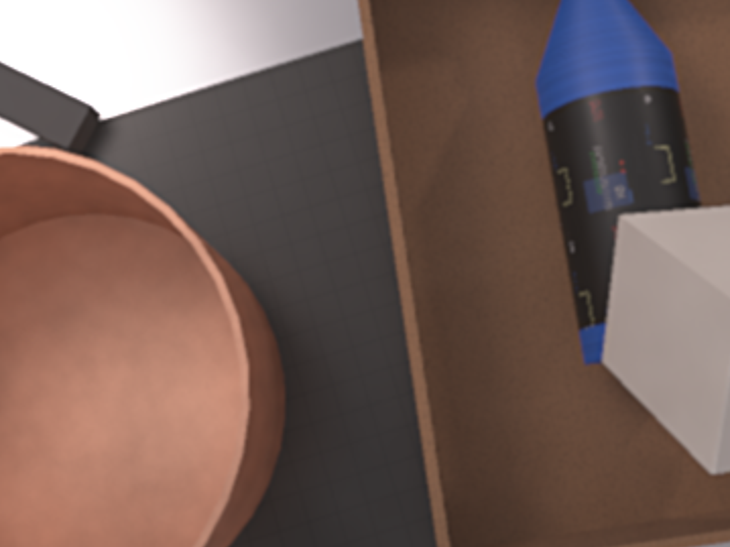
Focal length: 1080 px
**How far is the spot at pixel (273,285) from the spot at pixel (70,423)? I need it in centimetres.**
11.7 cm

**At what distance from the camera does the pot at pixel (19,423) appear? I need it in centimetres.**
53.0 cm

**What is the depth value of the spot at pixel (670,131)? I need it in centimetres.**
47.0 cm

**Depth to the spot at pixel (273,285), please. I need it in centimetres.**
53.5 cm

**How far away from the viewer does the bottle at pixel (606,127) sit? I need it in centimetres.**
46.7 cm

